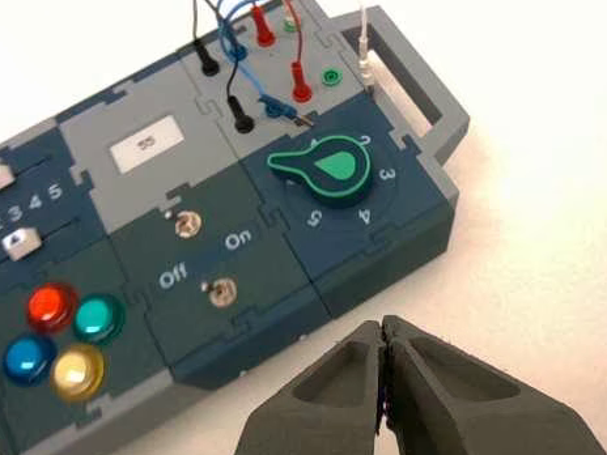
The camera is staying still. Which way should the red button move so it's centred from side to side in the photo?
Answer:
right
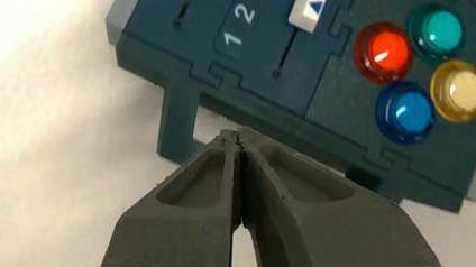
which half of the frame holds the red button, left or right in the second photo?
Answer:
right
